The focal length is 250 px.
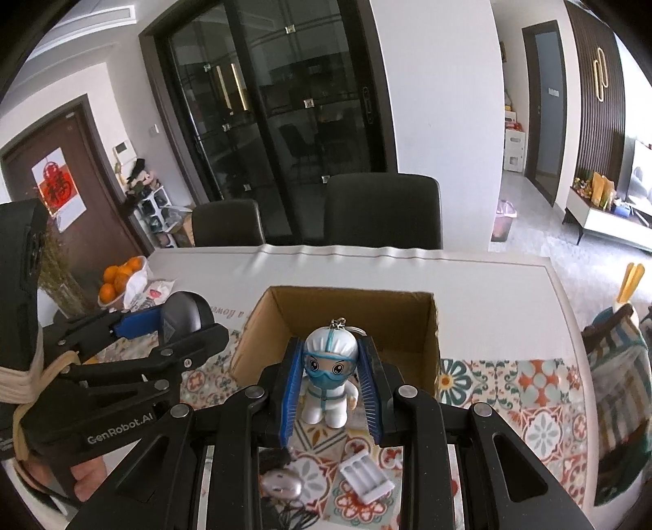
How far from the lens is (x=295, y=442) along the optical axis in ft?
1.07

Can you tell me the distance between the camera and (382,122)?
1078 millimetres

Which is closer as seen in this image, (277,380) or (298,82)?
(277,380)

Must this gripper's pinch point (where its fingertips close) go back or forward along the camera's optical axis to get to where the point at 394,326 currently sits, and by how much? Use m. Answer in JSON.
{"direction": "forward", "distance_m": 0.222}

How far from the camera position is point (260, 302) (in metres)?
0.34

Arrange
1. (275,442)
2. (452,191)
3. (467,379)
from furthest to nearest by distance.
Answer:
1. (452,191)
2. (467,379)
3. (275,442)

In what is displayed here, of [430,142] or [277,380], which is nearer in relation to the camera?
[277,380]

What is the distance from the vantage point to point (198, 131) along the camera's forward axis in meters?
1.48

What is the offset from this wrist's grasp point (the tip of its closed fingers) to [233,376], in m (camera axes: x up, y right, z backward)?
(-0.077, -0.115, -0.137)

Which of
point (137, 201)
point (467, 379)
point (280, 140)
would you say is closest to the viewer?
point (467, 379)

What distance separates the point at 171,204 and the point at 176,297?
7.293 ft

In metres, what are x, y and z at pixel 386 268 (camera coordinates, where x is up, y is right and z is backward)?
(0.028, 0.129, -0.569)

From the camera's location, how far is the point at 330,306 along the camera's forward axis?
1.159 feet

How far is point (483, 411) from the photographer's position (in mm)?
60

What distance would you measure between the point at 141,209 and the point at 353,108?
1.91m

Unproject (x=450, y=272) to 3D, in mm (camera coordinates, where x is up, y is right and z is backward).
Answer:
(20, 272, -519)

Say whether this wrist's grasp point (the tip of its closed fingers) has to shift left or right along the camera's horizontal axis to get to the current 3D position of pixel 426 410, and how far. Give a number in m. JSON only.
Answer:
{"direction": "right", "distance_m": 0.028}

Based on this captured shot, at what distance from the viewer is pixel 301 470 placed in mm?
292

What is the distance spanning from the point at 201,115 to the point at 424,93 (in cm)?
152.5

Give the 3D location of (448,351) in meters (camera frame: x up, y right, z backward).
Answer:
(-0.122, 0.205, -0.388)

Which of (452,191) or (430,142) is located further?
(452,191)

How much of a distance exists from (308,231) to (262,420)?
6.086 feet

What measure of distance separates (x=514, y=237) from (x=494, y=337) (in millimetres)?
1775

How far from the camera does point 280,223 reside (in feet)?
6.24

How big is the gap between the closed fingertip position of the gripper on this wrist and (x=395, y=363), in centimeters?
29.4

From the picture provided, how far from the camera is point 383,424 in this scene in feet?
0.21

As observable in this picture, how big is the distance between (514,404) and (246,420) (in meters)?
0.42
